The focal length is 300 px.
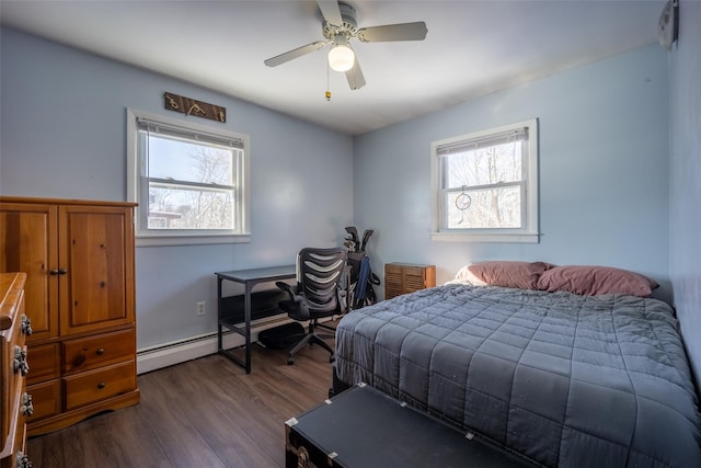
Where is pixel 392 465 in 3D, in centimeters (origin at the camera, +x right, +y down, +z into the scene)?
(14, 75, 98)

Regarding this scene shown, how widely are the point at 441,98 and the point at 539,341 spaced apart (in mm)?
2654

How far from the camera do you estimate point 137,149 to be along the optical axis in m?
2.57

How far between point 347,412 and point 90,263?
1847mm

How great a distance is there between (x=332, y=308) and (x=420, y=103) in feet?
7.85

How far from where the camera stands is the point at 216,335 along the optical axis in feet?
9.80

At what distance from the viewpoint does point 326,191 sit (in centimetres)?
412

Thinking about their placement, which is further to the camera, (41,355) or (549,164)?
(549,164)

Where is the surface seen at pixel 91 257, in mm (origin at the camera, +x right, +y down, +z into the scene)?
(-1645, 146, 1921)

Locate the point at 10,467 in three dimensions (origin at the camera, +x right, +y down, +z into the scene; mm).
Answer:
(-837, 574, 745)

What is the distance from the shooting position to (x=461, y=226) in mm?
3441

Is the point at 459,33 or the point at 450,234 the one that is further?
the point at 450,234

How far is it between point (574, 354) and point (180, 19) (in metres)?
2.87

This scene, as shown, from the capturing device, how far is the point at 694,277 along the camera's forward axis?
121cm

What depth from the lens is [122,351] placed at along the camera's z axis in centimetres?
203

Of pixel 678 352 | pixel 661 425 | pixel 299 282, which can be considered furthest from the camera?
pixel 299 282

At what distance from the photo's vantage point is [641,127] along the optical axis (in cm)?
235

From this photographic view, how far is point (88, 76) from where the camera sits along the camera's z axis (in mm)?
2332

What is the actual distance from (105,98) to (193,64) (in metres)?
0.73

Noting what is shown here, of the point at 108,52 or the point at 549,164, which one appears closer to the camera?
the point at 108,52

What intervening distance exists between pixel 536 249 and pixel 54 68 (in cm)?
418

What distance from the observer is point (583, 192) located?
2.61 meters

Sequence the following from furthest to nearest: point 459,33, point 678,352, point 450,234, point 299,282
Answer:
1. point 450,234
2. point 299,282
3. point 459,33
4. point 678,352
